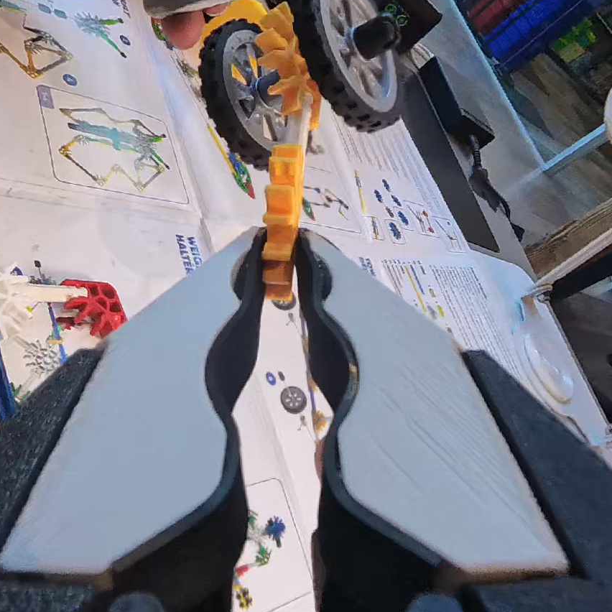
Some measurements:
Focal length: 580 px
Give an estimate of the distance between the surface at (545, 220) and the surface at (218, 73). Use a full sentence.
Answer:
As the crow flies, the surface at (545, 220) to the surface at (218, 73) is 3604 millimeters.
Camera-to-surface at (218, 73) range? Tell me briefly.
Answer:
The depth at the surface at (218, 73) is 166 millimeters.
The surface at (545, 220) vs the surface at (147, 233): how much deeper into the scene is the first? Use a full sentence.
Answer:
Depth-wise, the surface at (545, 220) exceeds the surface at (147, 233) by 3177 millimeters.
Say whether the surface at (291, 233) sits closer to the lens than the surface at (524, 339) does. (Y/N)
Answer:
Y
